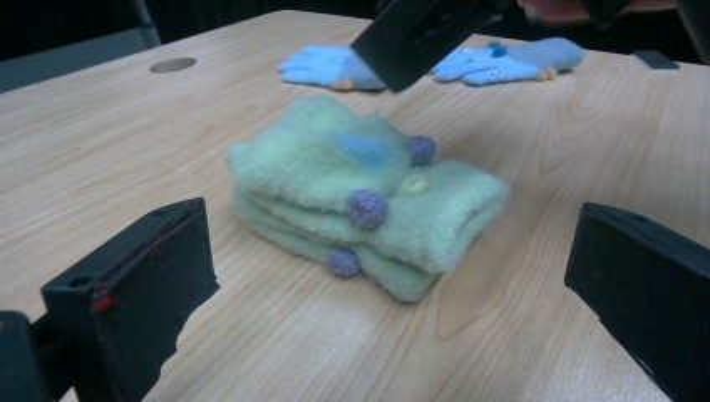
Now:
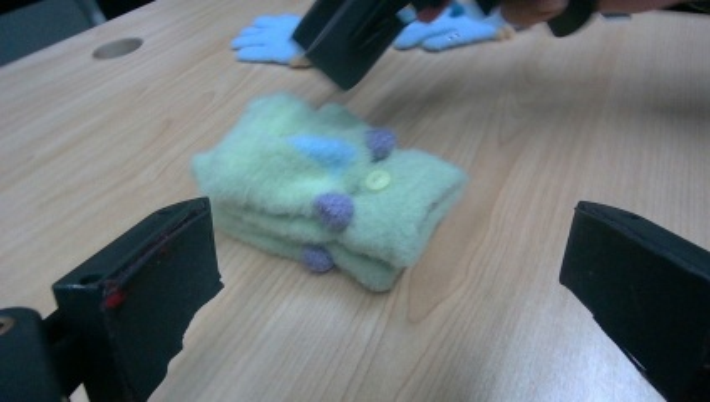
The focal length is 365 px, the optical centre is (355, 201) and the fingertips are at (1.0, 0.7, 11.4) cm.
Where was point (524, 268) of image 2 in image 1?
[568, 296]
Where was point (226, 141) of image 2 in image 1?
[265, 132]
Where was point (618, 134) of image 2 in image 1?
[671, 173]
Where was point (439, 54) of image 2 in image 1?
[479, 88]
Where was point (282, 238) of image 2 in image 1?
[309, 236]
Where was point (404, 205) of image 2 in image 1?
[442, 207]
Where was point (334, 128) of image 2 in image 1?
[374, 132]
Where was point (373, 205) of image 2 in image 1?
[409, 207]
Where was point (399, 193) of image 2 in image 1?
[437, 197]
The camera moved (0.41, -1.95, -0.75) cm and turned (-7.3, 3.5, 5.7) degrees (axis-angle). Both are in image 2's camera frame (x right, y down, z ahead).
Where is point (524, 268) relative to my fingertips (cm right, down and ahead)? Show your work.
Match in image 1: (568, 296)
Lens distortion: small
Without the rotation = (568, 296) rotated by (7.3, -3.5, -5.7) degrees = (541, 226)
Parallax in y = 226 - 268 = -42 px
Pixels from centre = 226 - 201 = 25 px
Depth = (focal length · move down - pixels from centre · move ahead) / parallax = (365 · (-1.95) - 25 · (-0.75)) / (-42) = (-711.75 - (-18.75)) / (-42) = -693 / (-42) = 16.5 cm
Right of the camera = (x - centre x) · depth / focal length = (524 - 355) · 16.5 / 365 = 7.6 cm
Down from the camera = (y - centre y) · depth / focal length = (268 - 201) · 16.5 / 365 = 3.0 cm
From the fingertips = (right, down, depth) - fingertips = (7.6, 3.0, 16.5) - (1.0, 0.7, 11.4) = (6.6, 2.3, 5.1) cm
Is that point where the fingertips would close? no
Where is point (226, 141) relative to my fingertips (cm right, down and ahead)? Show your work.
Match in image 1: (265, 132)
Lens distortion: small
Without the rotation = (265, 132) rotated by (7.3, -3.5, -5.7) degrees = (228, 92)
Parallax in y = 92 - 141 = -49 px
Pixels from centre = 92 - 201 = -109 px
Depth = (focal length · move down - pixels from centre · move ahead) / parallax = (365 · (-1.95) - (-109) · (-0.75)) / (-49) = (-711.75 - 81.75) / (-49) = -793.5 / (-49) = 16.2 cm
Right of the camera = (x - centre x) · depth / focal length = (226 - 355) · 16.2 / 365 = -5.7 cm
Down from the camera = (y - centre y) · depth / focal length = (141 - 201) · 16.2 / 365 = -2.7 cm
From the fingertips = (right, down, depth) - fingertips = (-5.7, -2.7, 16.2) - (1.0, 0.7, 11.4) = (-6.7, -3.4, 4.8) cm
Is that point where the fingertips would close? no
